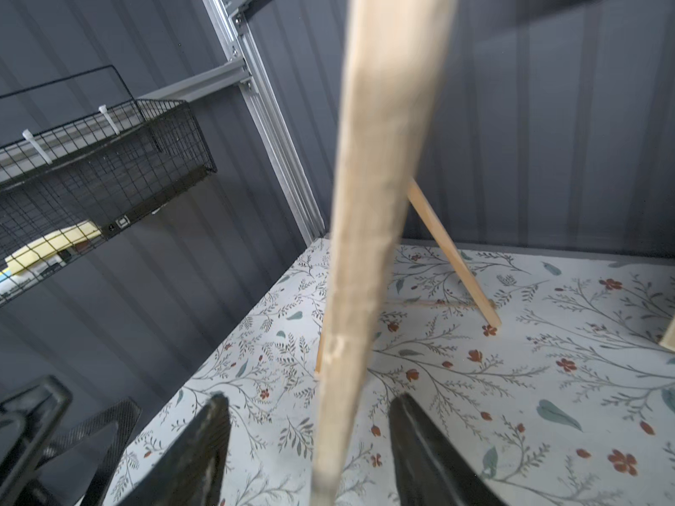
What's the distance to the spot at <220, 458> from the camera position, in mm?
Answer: 86 mm.
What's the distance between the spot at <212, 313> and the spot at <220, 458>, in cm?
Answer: 51 cm.
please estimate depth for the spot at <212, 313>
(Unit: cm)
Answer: 54 cm.
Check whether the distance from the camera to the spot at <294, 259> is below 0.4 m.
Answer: No.
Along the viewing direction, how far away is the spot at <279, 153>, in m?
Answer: 0.61 m.
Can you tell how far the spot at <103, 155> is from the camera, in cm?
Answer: 38 cm.
